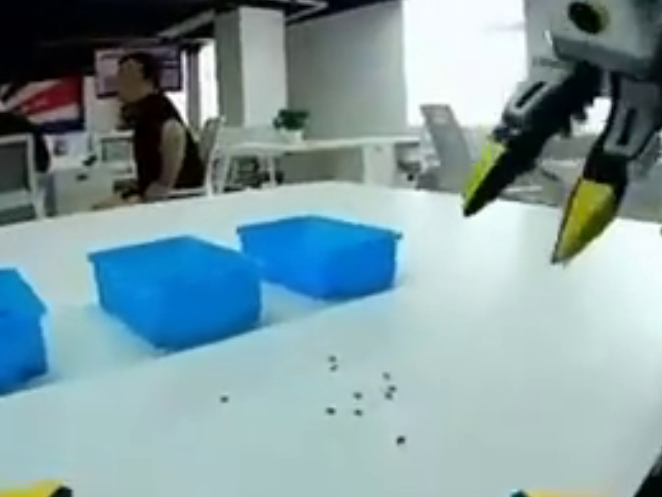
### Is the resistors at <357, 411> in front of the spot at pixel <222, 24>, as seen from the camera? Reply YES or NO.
YES

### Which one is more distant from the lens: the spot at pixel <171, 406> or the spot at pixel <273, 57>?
spot at pixel <273, 57>

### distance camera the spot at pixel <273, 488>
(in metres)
0.25

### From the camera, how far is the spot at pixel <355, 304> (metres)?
0.53

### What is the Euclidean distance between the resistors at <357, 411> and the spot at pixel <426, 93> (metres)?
5.22

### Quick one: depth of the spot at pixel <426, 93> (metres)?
5.19

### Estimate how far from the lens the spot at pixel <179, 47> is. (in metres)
5.07

